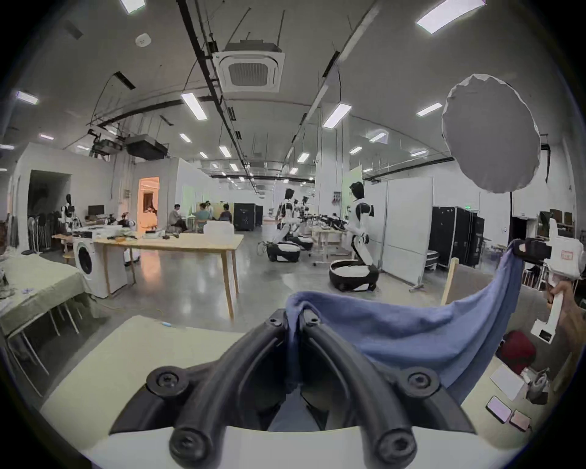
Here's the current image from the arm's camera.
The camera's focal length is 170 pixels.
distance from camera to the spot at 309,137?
approx. 6.48 metres
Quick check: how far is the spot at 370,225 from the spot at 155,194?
approx. 7.31 metres
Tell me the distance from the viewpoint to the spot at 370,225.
approx. 3.51 metres
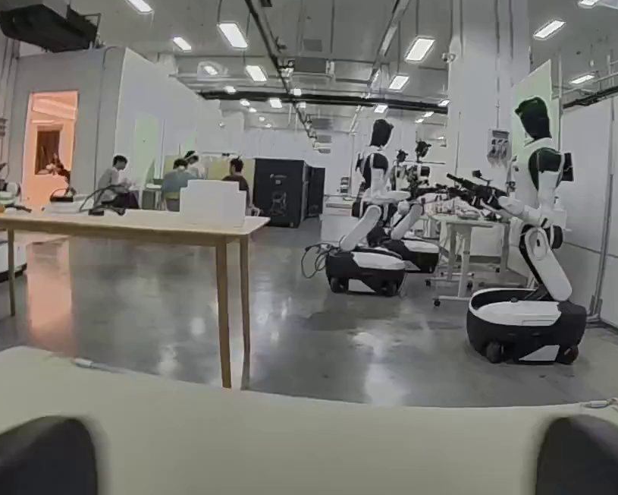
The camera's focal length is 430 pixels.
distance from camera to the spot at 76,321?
approx. 2.66 metres
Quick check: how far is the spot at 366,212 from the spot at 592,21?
approx. 6.68 metres
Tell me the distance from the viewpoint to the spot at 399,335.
approx. 2.80 metres
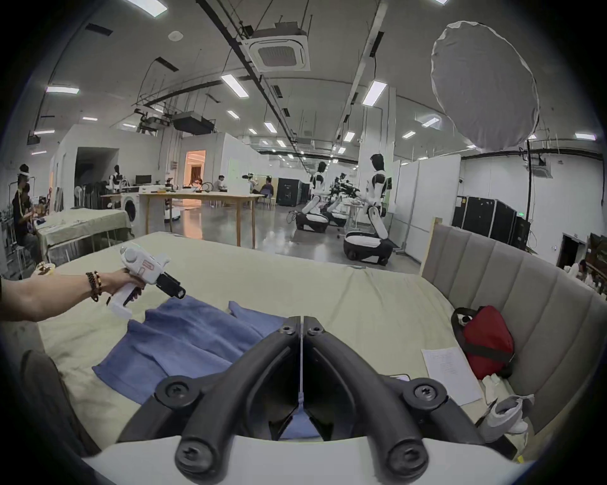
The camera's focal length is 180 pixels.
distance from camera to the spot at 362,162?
approx. 5.28 metres
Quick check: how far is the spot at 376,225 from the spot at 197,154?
approx. 7.52 metres
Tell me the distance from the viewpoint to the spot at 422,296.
approx. 0.69 metres
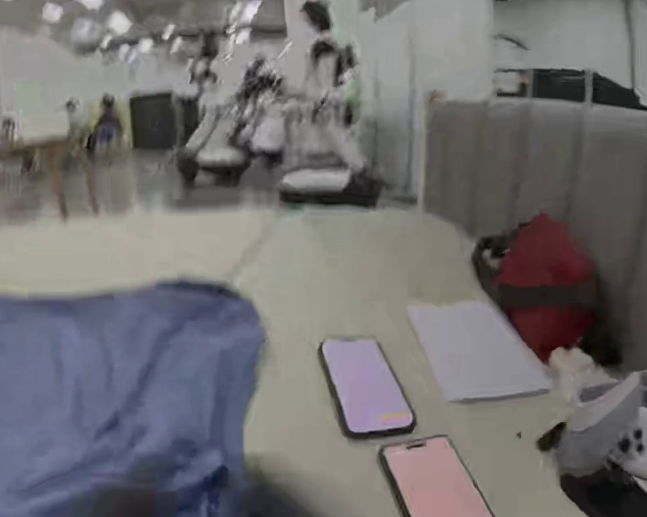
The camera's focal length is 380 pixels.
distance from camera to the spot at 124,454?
approx. 0.27 metres
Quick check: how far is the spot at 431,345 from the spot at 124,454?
approx. 0.40 metres
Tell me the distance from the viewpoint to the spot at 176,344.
approx. 0.44 metres
